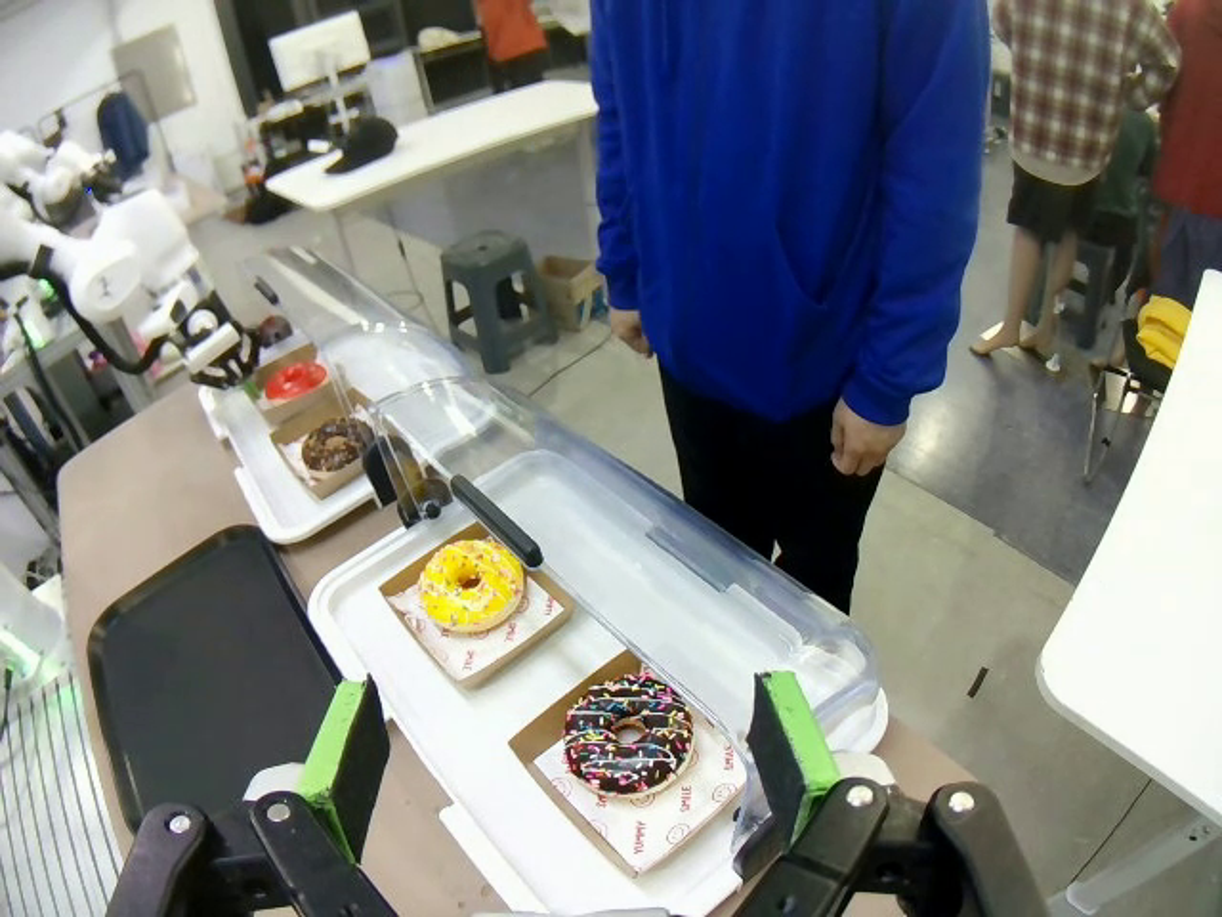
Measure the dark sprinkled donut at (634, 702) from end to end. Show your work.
Actual size: about 9.1 cm
Opposite edges: (564, 735), (692, 735)
Apparent size = 692 - 564 = 128 px
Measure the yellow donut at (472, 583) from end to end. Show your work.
Actual size: about 9.5 cm
Opposite edges: (419, 587), (524, 587)
Apparent size = 524 - 419 = 105 px
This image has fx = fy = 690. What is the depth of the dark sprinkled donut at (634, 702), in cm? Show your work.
Distance = focal length * actual size / apparent size = 690 * 9.1 / 128 = 49.1 cm
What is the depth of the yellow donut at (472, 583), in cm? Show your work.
Distance = focal length * actual size / apparent size = 690 * 9.5 / 105 = 62.4 cm
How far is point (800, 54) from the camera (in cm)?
48.1
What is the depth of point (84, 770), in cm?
60.0
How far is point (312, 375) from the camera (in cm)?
90.2
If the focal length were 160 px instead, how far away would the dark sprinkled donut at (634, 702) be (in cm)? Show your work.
Distance = focal length * actual size / apparent size = 160 * 9.1 / 128 = 11.4 cm
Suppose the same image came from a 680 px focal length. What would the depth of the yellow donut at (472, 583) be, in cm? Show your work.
Distance = focal length * actual size / apparent size = 680 * 9.5 / 105 = 61.5 cm
